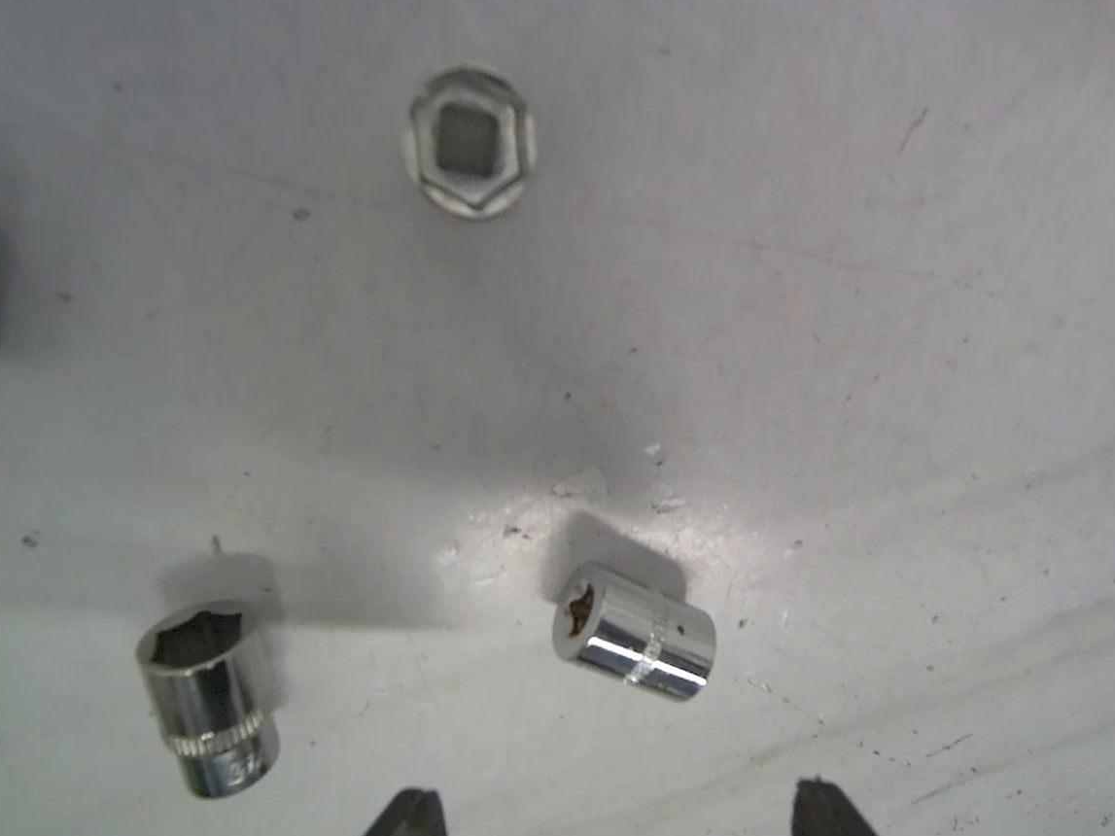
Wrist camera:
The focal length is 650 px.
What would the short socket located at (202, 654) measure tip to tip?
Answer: 2.8 cm
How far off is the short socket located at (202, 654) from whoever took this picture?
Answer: 9.6 cm
